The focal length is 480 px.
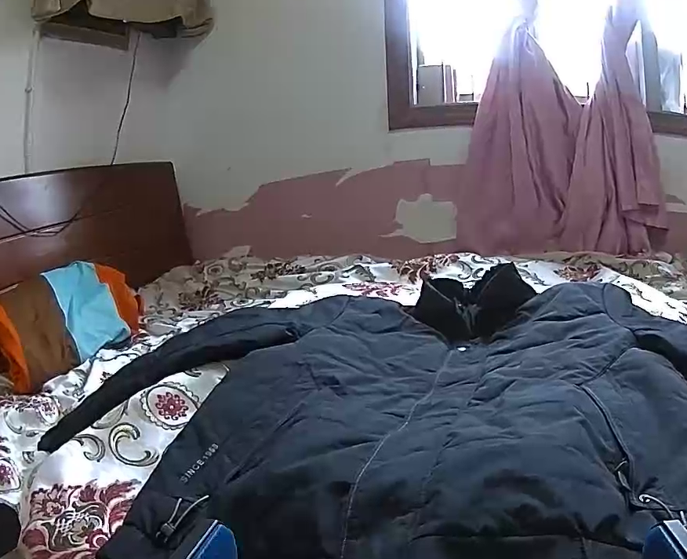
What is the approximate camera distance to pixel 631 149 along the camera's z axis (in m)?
1.308

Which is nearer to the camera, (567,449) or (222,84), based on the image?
(567,449)

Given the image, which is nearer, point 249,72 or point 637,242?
point 637,242

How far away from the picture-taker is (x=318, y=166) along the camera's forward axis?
1.736m

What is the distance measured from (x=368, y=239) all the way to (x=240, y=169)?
58.3cm

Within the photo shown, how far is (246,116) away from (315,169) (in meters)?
0.368

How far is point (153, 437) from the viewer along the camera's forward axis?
1.619 ft

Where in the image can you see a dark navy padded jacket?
(448, 437)

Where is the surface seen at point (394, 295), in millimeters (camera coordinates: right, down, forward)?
(102, 32, 962)

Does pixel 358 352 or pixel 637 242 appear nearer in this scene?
pixel 358 352

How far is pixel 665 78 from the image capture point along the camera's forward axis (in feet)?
4.301

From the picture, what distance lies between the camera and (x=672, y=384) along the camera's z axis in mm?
393

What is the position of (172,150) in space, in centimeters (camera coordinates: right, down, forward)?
(-72.0, -56.1, 190.0)

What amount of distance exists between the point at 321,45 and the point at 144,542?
1695mm

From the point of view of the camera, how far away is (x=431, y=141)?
62.55 inches

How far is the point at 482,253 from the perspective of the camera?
5.113 feet

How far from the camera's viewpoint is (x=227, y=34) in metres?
1.743

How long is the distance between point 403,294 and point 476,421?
0.598 meters
